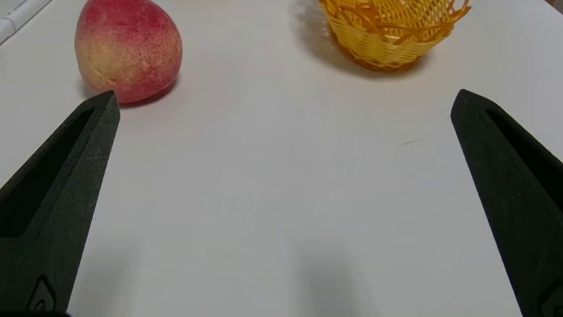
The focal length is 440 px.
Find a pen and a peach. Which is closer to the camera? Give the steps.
Pen: at (9, 23), depth: about 41.2 cm
Peach: at (126, 36), depth: about 28.7 cm
Comparison: 28.7 < 41.2
Closer to the camera: peach
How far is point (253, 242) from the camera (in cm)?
23.0
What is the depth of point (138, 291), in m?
0.210
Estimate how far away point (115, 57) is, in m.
0.288
